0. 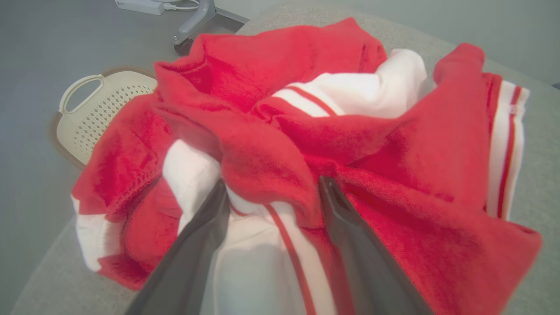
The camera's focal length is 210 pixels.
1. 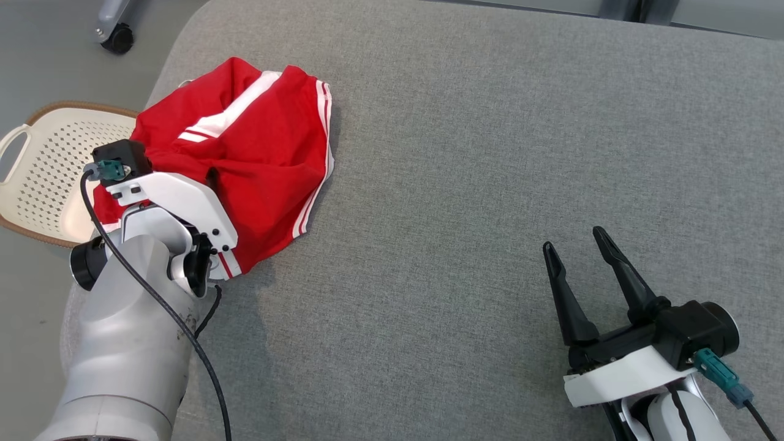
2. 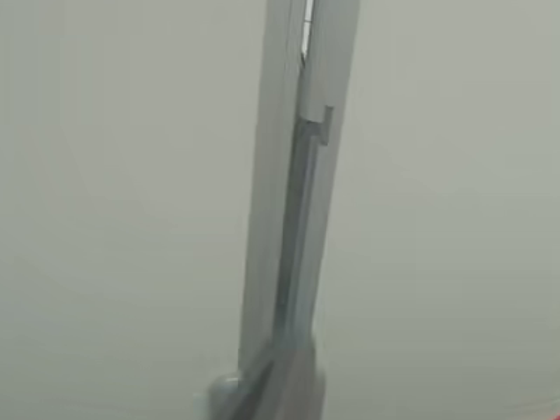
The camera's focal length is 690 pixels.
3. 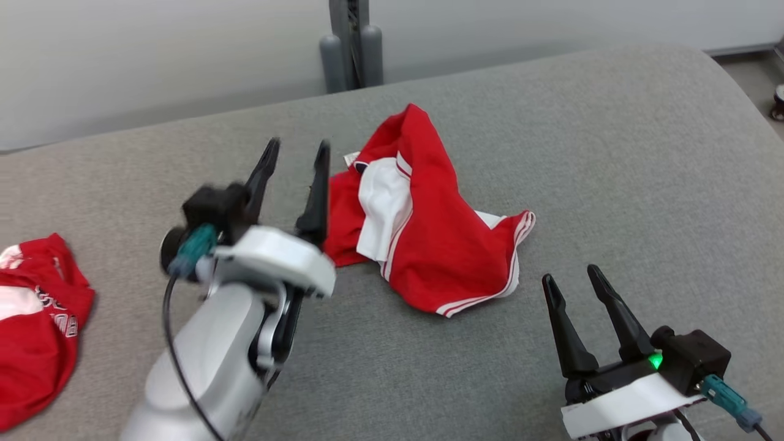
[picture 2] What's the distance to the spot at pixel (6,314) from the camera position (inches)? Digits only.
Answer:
23.9
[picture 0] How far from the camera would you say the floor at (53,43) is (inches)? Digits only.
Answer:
27.7
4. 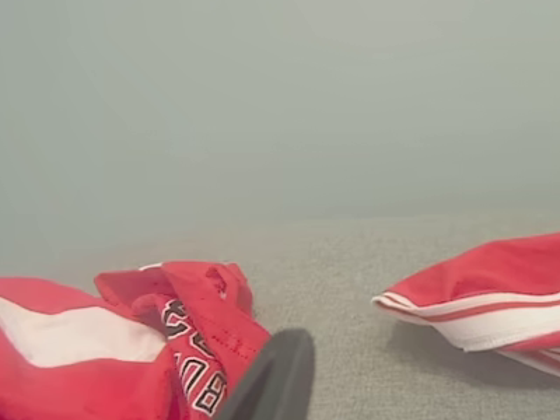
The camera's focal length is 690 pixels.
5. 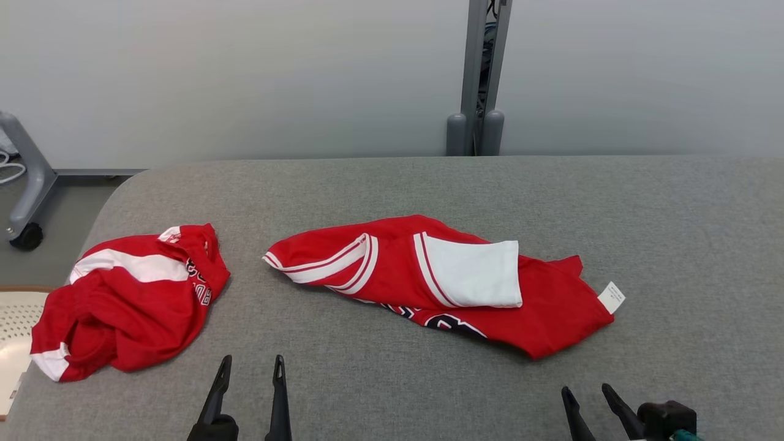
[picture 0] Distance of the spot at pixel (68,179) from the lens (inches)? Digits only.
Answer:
19.1
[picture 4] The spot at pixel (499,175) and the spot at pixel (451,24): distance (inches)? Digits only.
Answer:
6.7
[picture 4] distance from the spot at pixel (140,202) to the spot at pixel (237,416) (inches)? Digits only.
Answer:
32.5
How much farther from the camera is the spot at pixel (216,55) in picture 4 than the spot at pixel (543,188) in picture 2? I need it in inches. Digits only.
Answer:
5.0
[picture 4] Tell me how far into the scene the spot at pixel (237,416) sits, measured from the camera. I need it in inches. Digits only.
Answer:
3.3
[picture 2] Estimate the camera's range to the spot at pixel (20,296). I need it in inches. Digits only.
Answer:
23.8
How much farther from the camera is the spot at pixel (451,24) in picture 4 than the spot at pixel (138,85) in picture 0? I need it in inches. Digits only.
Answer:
9.1
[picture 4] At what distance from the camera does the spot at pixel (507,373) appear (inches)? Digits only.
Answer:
10.9
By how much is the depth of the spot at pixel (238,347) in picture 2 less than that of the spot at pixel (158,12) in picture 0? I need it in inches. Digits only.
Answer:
5.2
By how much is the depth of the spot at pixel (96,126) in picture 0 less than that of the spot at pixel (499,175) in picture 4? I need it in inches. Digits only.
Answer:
10.5
